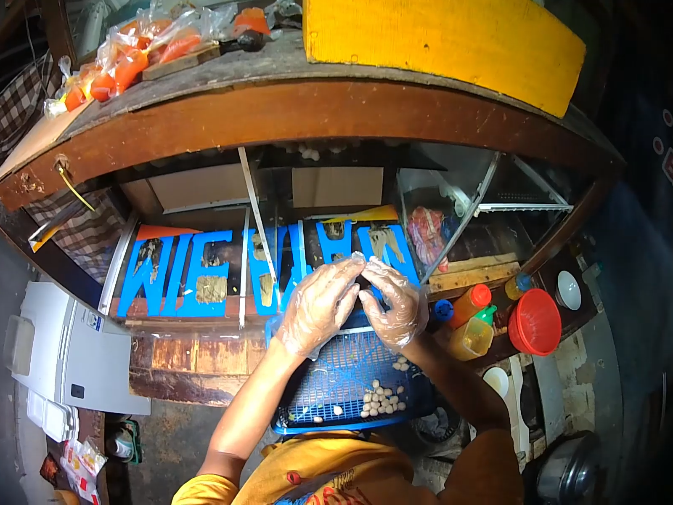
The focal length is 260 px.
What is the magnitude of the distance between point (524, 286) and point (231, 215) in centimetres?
92.4

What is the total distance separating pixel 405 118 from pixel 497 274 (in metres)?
0.647

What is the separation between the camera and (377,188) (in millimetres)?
756

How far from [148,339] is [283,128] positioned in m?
0.753

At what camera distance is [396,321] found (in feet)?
1.174

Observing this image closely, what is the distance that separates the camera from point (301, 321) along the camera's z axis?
349mm

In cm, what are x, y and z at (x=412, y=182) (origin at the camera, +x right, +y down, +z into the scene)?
(25.3, -22.8, 81.3)

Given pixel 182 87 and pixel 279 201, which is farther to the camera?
pixel 279 201

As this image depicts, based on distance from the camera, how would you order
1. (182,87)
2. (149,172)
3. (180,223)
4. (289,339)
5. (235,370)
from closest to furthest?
(182,87) → (289,339) → (149,172) → (235,370) → (180,223)

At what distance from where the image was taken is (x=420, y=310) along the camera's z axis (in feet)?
1.227

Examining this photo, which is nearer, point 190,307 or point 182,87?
point 182,87

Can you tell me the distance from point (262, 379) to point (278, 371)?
27 mm

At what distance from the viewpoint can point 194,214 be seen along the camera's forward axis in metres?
0.743

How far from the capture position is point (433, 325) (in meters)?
0.662

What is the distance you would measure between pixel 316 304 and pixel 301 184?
1.537 ft

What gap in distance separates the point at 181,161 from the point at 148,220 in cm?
36.7

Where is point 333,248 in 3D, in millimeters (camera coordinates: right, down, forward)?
(-8, -11, 683)

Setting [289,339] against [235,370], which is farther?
[235,370]

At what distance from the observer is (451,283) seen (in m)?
0.651

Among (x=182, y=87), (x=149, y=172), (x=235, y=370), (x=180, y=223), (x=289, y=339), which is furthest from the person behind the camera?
(x=180, y=223)

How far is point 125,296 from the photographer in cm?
53.1

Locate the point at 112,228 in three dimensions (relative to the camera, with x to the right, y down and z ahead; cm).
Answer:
(-89.4, -9.7, 75.6)

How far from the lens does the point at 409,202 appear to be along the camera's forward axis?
0.808 metres
